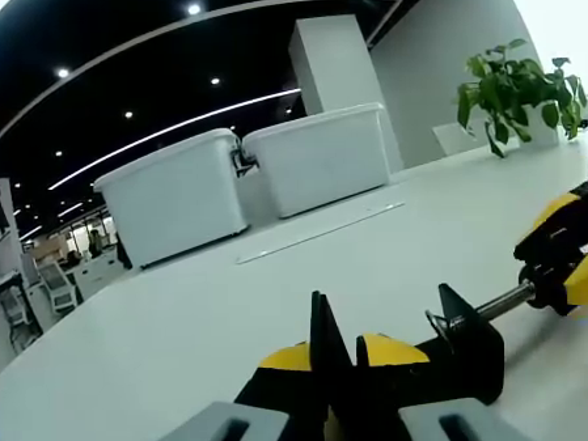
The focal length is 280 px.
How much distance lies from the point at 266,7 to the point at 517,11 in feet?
8.167

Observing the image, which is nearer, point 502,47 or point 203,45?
point 502,47

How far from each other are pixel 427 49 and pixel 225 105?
3300 mm

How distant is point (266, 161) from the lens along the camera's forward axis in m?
0.690

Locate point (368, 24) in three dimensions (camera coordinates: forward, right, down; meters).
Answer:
(2.921, 0.883, -2.634)

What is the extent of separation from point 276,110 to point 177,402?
503.3cm

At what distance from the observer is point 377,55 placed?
339.9cm

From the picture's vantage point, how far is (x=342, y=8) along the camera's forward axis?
254.5 cm

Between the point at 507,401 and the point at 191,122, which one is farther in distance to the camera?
the point at 191,122

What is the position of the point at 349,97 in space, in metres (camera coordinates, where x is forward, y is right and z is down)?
(2.613, 0.535, -1.272)

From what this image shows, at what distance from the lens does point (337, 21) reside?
8.221 feet

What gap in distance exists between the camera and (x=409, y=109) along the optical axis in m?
3.162

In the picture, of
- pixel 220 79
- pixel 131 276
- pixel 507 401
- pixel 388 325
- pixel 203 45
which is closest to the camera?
pixel 507 401

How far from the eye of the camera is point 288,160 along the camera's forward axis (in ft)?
2.283

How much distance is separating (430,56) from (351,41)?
3.019 ft

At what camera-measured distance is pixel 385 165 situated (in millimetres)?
741

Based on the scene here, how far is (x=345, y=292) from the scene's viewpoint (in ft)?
0.697

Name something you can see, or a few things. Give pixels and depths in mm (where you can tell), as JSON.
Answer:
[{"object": "thin pale strip", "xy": [321, 229]}, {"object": "potted green plant", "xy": [514, 96], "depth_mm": 473}]
